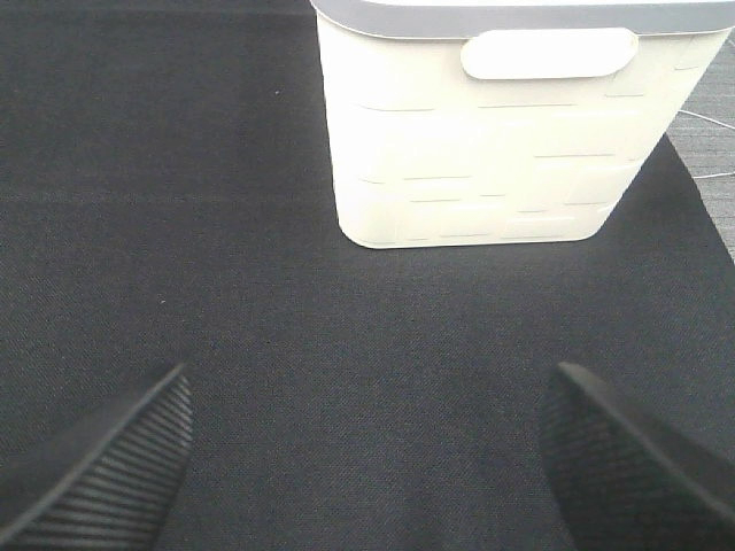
How far is the cream bin seen at x=494, y=127 from the spot at x=277, y=69? In centimeters, please. Tell me briefly. Answer: They're about 31.3 centimeters apart.
Find how much deeper the cream bin seen at x=494, y=127 is than the spot at x=574, y=509 in this image. In centimeters, please. Tell me briefly. Answer: Close to 23.0 centimeters.
How far is the spot at x=608, y=51 from where the picture was taken? In centimeters, please. Tell me briefly. Answer: Its depth is about 28.8 centimeters.
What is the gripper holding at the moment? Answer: Nothing
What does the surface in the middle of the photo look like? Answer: It is a flat surface covered in dark, fabric-like material.
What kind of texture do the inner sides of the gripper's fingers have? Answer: Parallel ridges
